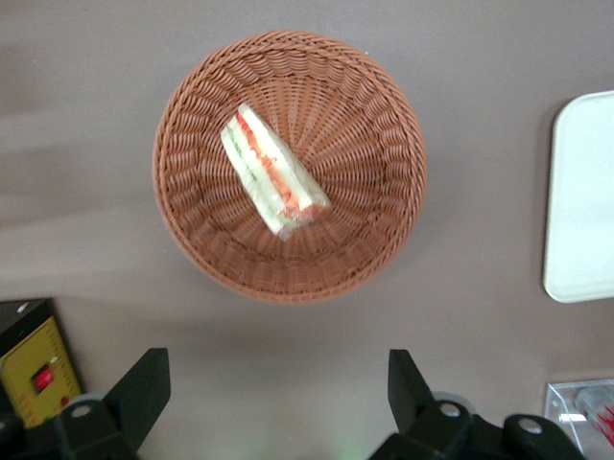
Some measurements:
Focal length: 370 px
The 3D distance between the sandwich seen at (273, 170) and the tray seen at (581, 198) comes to 38.9 cm.
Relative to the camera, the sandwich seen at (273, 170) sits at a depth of 35.0 cm.
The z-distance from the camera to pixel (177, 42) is 40.3 cm.
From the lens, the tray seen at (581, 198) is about 46.1 cm away.
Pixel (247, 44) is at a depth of 35.5 cm.
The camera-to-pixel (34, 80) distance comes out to 41.5 cm.
